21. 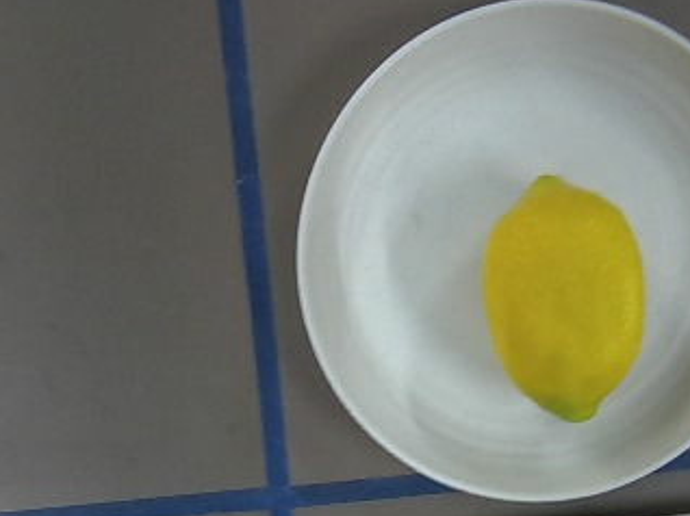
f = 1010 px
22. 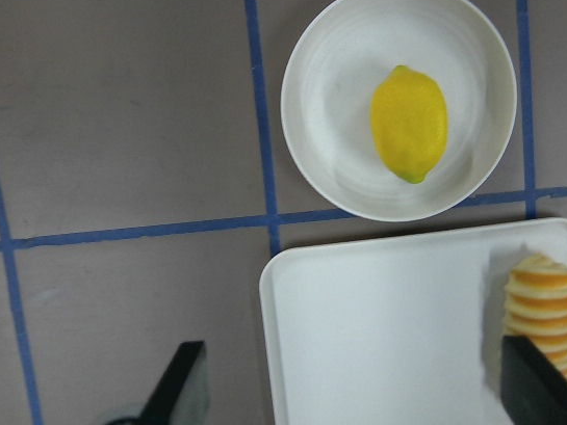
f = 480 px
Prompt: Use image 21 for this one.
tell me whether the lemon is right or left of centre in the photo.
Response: right

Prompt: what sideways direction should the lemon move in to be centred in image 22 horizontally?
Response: left

